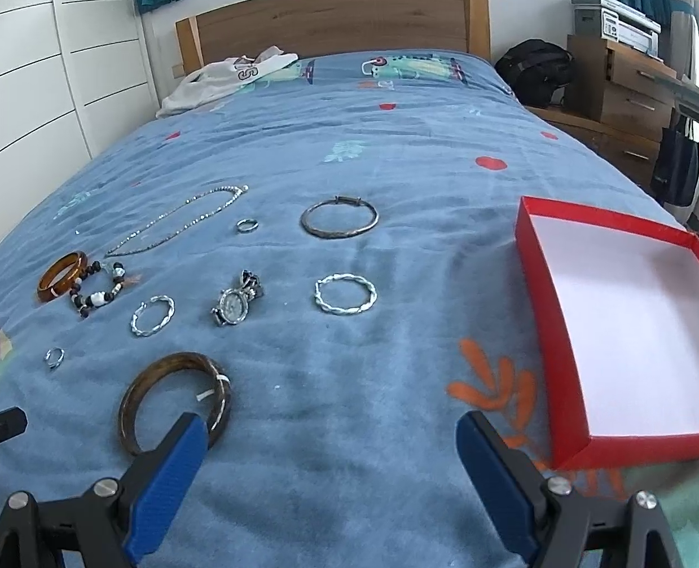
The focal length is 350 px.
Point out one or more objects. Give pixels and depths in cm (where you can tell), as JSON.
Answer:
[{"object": "thin silver bangle", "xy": [340, 218]}, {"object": "small ring", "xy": [246, 225]}, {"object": "wooden headboard", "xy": [338, 17]}, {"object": "dark brown bangle", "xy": [175, 408]}, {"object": "watch", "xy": [237, 300], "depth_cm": 22.7}, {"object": "black bag", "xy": [534, 71], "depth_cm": 114.9}]

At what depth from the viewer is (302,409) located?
0.536 feet

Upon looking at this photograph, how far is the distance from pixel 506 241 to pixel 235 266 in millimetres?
223

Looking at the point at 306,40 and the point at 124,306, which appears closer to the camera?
the point at 124,306

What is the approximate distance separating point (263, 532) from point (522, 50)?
1845 mm

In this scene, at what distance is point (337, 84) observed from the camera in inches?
40.19

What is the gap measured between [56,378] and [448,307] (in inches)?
11.83

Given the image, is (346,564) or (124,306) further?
(124,306)

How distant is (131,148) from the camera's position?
77.0 centimetres

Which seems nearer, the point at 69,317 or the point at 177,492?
the point at 177,492

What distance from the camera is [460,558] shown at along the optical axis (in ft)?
0.346

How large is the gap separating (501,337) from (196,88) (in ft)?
4.977

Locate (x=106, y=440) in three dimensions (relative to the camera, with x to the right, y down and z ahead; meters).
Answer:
(-0.146, 0.091, 0.155)

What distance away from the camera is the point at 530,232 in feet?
0.726

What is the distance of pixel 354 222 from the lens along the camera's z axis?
309 mm

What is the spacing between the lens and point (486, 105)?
75.8cm

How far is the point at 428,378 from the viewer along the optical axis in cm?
17.2

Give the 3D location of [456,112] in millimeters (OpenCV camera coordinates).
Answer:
(231, -371, 656)
